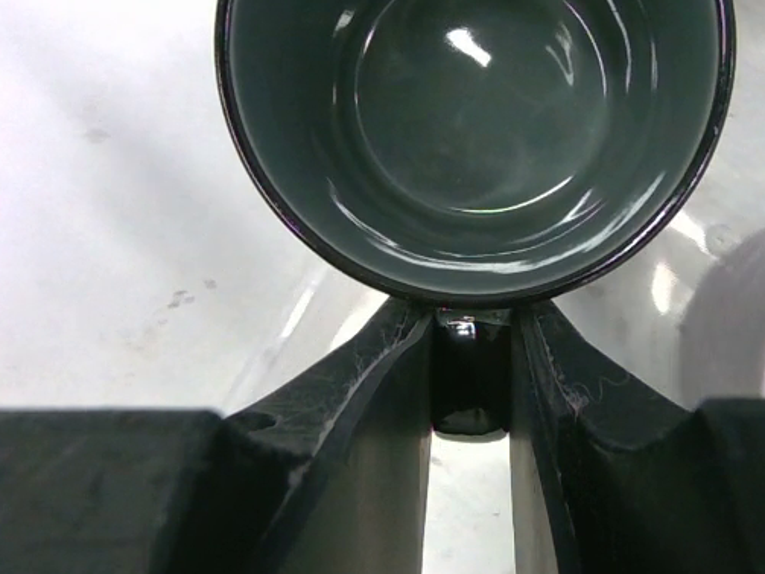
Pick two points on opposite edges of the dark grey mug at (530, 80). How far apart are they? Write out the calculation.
Real span ≈ 8.5 cm
Edge pixels: (224, 80), (726, 80)
Span in the image = 726 − 224 = 502 px
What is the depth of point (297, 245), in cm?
26.6
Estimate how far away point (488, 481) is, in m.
0.24
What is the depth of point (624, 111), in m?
0.13
